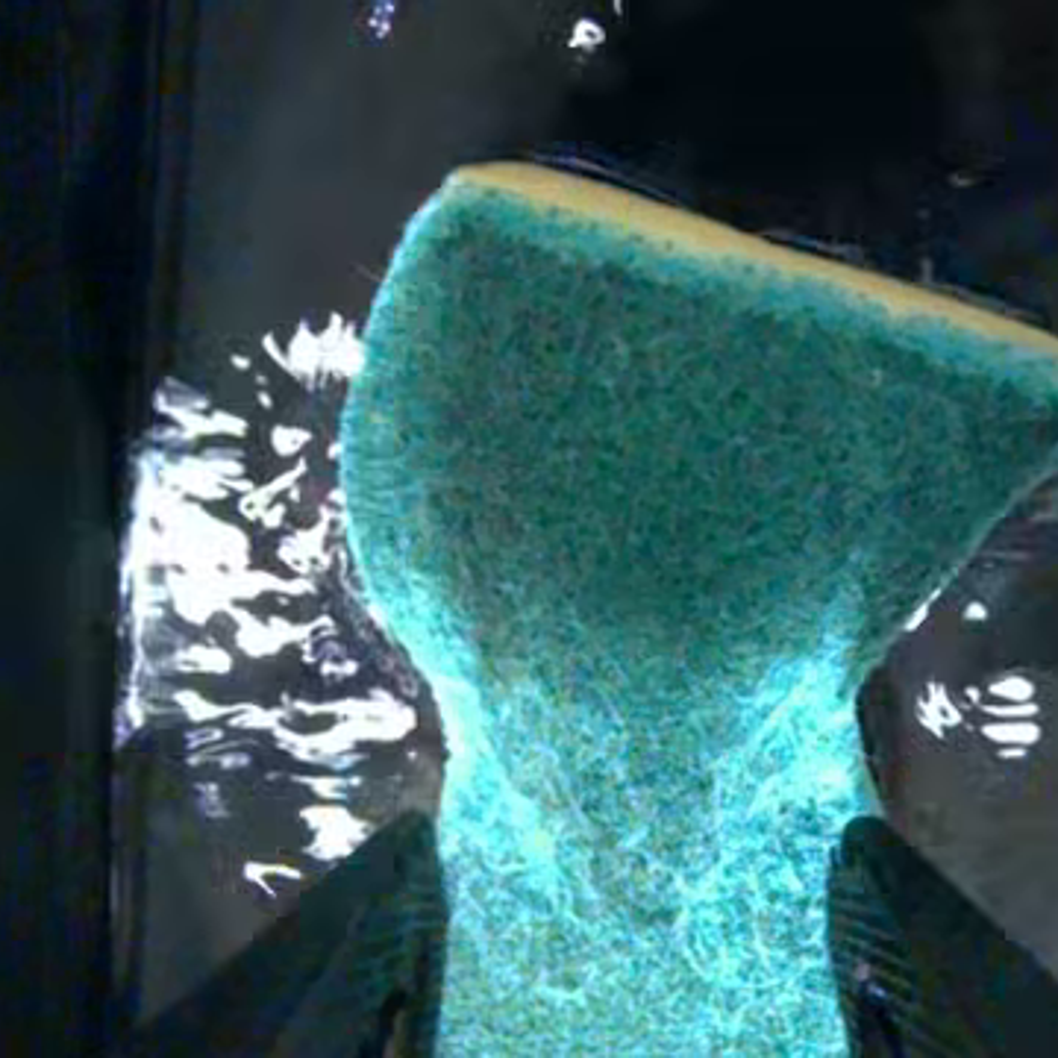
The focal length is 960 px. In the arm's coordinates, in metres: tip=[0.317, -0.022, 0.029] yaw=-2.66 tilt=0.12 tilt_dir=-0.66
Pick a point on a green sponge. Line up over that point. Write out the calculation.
Green sponge: at (689, 589)
Where the gripper would land: (627, 833)
Gap right in the image ~ 0.005 m
Gap up in the image ~ 0.028 m
Image right, in the arm's axes = (cos(yaw), sin(yaw)) = (cos(-2.66), sin(-2.66)) = (-0.886, -0.463)
Image up, in the arm's axes = (-sin(yaw), cos(yaw)) = (0.463, -0.886)
Move = gap right * image right + gap up * image up = 0.005 * (-0.886, -0.463) + 0.028 * (0.463, -0.886) = (0.009, -0.027) m
Goal = tip + move = (0.317, -0.022) + (0.009, -0.027) = (0.326, -0.049) m
Length of the move = sqrt(0.009**2 + (-0.027)**2) = 0.028 m
Lined up before the move (within 0.02 m)? 0.028 >= 0.02, so no
